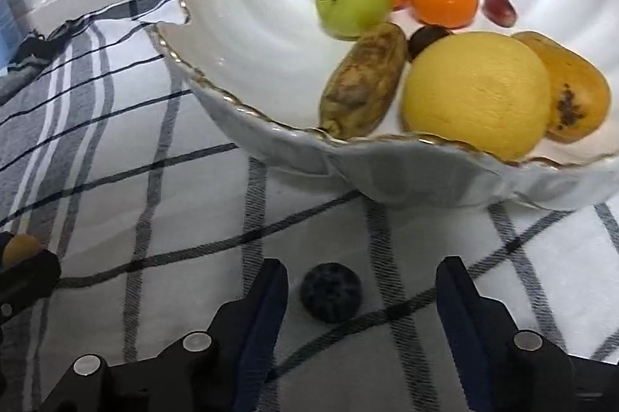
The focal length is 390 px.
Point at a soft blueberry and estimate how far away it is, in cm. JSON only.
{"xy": [331, 291], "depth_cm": 12.4}
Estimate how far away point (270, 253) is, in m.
0.148
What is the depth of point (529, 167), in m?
0.089
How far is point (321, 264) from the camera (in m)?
0.145
